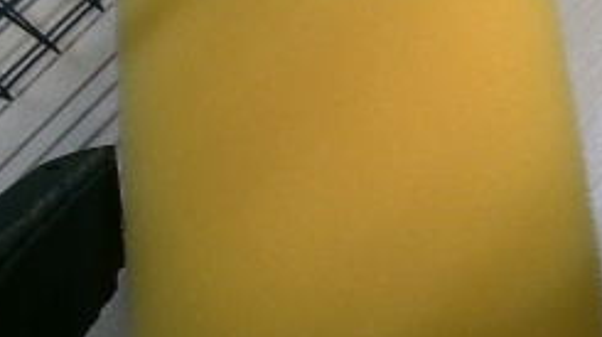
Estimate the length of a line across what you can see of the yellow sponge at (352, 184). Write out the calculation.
True span ~ 6.7 cm
Opposite edges: (124, 196), (583, 172)
Span in pixels = sqrt((583 - 124)**2 + (196 - 172)**2) = 460 px
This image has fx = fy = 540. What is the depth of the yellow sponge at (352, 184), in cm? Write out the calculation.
Depth = focal length * true span / span in pixels = 540 * 6.7 / 460 = 7.9 cm
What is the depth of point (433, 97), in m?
0.08
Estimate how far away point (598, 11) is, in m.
0.12
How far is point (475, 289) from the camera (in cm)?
7.6
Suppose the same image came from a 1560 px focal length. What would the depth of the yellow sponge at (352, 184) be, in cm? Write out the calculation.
Depth = focal length * true span / span in pixels = 1560 * 6.7 / 460 = 22.7 cm
